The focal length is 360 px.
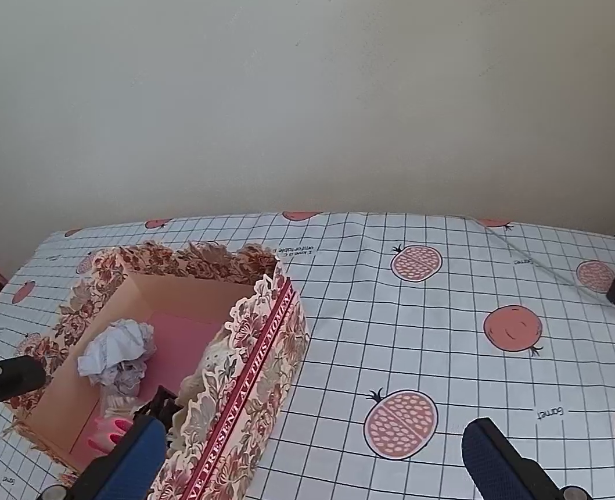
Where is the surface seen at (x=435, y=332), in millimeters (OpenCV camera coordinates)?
(135, 83, 352)

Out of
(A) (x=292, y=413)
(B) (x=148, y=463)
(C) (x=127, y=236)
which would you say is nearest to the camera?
(B) (x=148, y=463)

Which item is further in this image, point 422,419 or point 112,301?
point 112,301

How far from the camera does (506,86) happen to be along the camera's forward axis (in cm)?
41.4

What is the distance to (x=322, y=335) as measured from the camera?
1.237 ft

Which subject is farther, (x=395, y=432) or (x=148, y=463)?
(x=395, y=432)

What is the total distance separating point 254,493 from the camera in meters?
0.249

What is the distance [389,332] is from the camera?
363 millimetres

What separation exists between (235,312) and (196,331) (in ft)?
0.603

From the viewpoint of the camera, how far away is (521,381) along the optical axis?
28.6 cm

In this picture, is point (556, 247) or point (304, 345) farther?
point (556, 247)

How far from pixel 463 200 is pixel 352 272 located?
250 millimetres

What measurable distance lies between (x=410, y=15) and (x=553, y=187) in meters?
0.339

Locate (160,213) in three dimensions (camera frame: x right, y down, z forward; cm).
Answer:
(-32.3, -9.0, 74.6)

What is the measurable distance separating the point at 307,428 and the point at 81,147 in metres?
0.763

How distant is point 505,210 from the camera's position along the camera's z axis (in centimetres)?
52.9

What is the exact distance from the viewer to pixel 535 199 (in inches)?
19.62

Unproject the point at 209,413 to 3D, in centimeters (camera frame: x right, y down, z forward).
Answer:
(-6.5, 10.5, 21.0)

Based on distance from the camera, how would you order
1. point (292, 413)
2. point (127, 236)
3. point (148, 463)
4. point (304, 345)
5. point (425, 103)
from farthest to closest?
point (127, 236) → point (425, 103) → point (304, 345) → point (292, 413) → point (148, 463)

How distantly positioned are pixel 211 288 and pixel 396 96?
369mm

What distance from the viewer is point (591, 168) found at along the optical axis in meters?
0.427

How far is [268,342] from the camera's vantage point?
28.3 centimetres

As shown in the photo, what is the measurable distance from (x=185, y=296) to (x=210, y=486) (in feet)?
0.790
